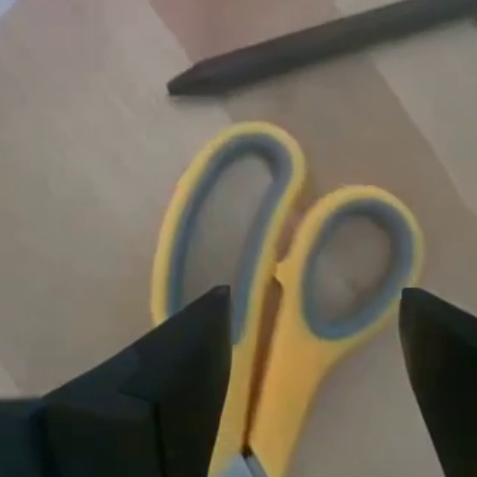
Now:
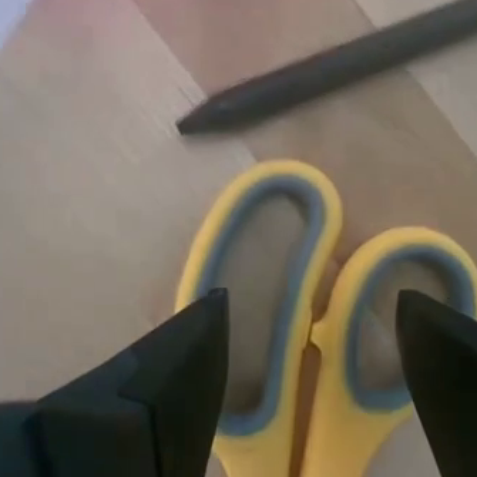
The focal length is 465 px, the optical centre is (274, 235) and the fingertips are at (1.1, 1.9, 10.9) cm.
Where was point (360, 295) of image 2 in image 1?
[318, 242]
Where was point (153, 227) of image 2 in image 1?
[140, 174]
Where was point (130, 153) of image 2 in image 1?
[123, 108]
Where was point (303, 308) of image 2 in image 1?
[268, 251]
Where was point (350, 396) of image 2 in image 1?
[306, 323]
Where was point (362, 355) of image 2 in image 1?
[317, 292]
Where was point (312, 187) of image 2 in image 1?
[280, 145]
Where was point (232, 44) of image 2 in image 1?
[219, 22]
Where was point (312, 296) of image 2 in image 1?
[276, 240]
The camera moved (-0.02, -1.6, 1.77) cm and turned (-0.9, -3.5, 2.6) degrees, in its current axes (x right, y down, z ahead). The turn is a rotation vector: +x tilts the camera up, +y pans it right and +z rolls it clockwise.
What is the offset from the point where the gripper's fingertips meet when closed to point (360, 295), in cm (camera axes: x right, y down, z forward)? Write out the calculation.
In image 1: (318, 242)
Lens distortion: small
Corrected for the turn = (318, 242) rotated by (0.9, 3.5, -2.6) degrees = (347, 232)
Disparity in y = 232 − 295 = -63 px
Pixels from centre = 232 − 235 = -3 px
Depth = (focal length × move down − pixels from centre × move ahead) / disparity = (465 × (-1.6) − (-3) × 1.77) / (-63) = (-744 − (-5.31)) / (-63) = -738.69 / (-63) = 11.7 cm
Right of the camera = (x − centre x) × depth / focal length = (360 − 274) × 11.7 / 465 = 2.2 cm
Down from the camera = (y − centre y) × depth / focal length = (295 − 235) × 11.7 / 465 = 1.5 cm
From the fingertips = (right, down, depth) − fingertips = (2.2, 1.5, 11.7) − (1.1, 1.9, 10.9) = (1.1, -0.4, 0.8) cm
Would the fingertips close on that exact spot? maybe
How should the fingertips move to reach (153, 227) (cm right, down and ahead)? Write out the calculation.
In image 1: (140, 174)
Lens distortion: small
Corrected for the turn = (140, 174) rotated by (0.9, 3.5, -2.6) degrees = (167, 173)
Disparity in y = 173 − 227 = -54 px
Pixels from centre = 173 − 235 = -62 px
Depth = (focal length × move down − pixels from centre × move ahead) / disparity = (465 × (-1.6) − (-62) × 1.77) / (-54) = (-744 − (-109.74)) / (-54) = -634.26 / (-54) = 11.7 cm
Right of the camera = (x − centre x) × depth / focal length = (153 − 274) × 11.7 / 465 = -3.0 cm
Down from the camera = (y − centre y) × depth / focal length = (227 − 235) × 11.7 / 465 = -0.2 cm
From the fingertips = (right, down, depth) − fingertips = (-3.0, -0.2, 11.7) − (1.1, 1.9, 10.9) = (-4.1, -2.1, 0.8) cm
Would the fingertips close on that exact spot? maybe
